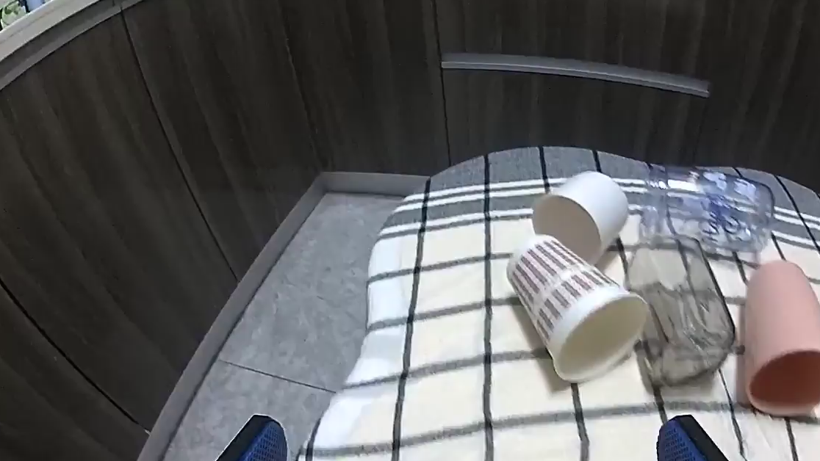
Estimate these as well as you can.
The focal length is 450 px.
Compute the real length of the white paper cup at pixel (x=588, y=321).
approximately 10.3 centimeters
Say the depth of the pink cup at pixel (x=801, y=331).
approximately 23.5 centimeters
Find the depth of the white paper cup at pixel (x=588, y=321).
approximately 26.5 centimeters
